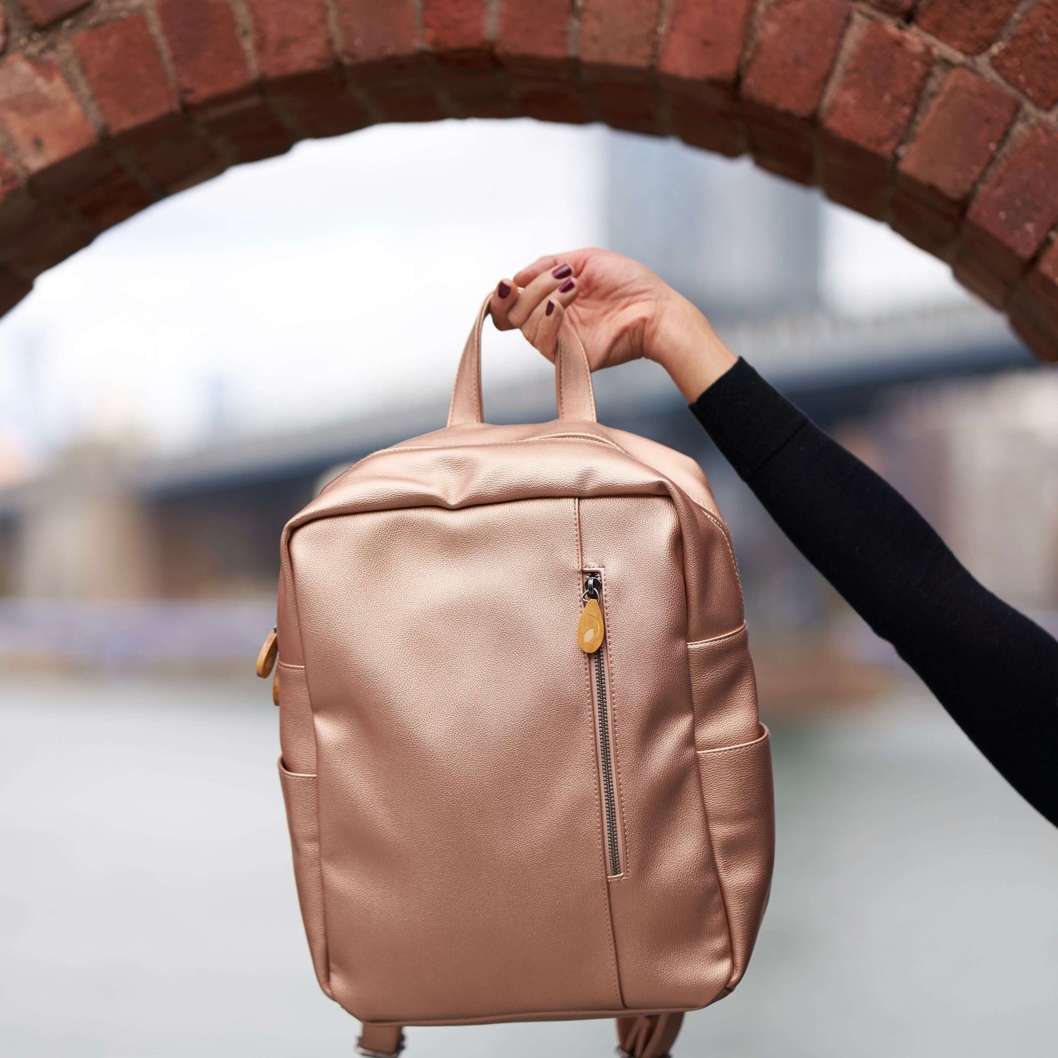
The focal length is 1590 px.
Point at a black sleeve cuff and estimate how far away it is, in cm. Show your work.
Location: (747, 418)
Edges: (716, 380), (774, 454)
Span in the image = sqrt((774 - 716)^2 + (454 - 380)^2) = 94 px
Real span: about 5.5 cm
Distance from the camera = focal length * real span / span in the image = 1590 * 5.5 / 94 = 93.0 cm
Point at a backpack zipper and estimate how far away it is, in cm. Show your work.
Location: (606, 758)
Edges: (587, 574), (615, 876)
Span in the image = sqrt((615 - 587)^2 + (876 - 574)^2) = 303 px
Real span: about 17.0 cm
Distance from the camera = focal length * real span / span in the image = 1590 * 17.0 / 303 = 89.2 cm
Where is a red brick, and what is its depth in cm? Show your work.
Location: (872, 115)
Edges: (844, 204), (897, 29)
Span in the image = sqrt((897 - 844)^2 + (204 - 29)^2) = 183 px
Real span: about 12.0 cm
Distance from the camera = focal length * real span / span in the image = 1590 * 12.0 / 183 = 104.3 cm
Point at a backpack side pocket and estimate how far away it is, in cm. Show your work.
Location: (741, 836)
Edges: (738, 747), (741, 978)
Span in the image = sqrt((741 - 738)^2 + (978 - 747)^2) = 231 px
Real span: about 13.3 cm
Distance from the camera = focal length * real span / span in the image = 1590 * 13.3 / 231 = 91.5 cm
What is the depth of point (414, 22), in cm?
107.1
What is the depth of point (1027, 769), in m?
0.92
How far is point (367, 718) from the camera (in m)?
0.91
